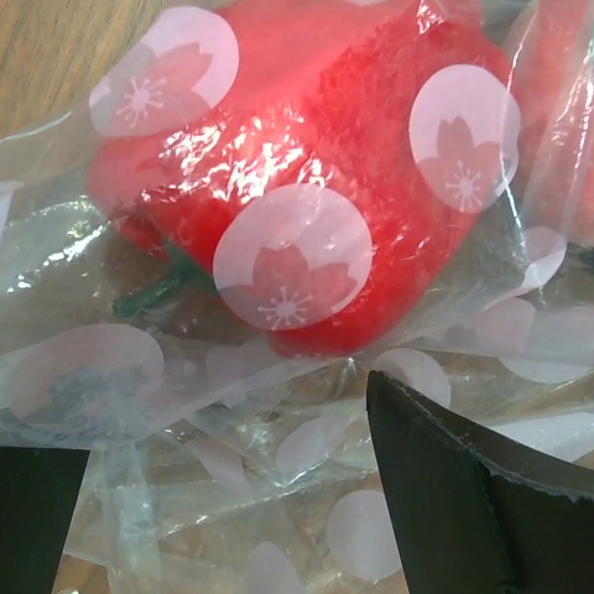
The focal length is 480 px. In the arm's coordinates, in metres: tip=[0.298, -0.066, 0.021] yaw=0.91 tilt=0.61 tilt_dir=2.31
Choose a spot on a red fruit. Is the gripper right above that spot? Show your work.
Red fruit: pixel (293, 191)
Going straight down, the gripper lands at: (231, 373)
Gap right in the picture ≈ 0.009 m
Gap up in the picture ≈ 0.058 m
Picture right, in the arm's axes = (cos(yaw), sin(yaw)) = (cos(0.91), sin(0.91)) = (0.614, 0.790)
Picture up, in the arm's axes = (-sin(yaw), cos(yaw)) = (-0.790, 0.614)
Move = gap right × picture right + gap up × picture up = 0.009 × (0.614, 0.790) + 0.058 × (-0.790, 0.614) = (-0.040, 0.043) m
Goal = tip + move = (0.298, -0.066) + (-0.040, 0.043) = (0.258, -0.023) m
Length of the move = √((-0.040)² + 0.043²) = 0.059 m
Lined up (within 0.02 m)? 0.059 ≥ 0.02, so no
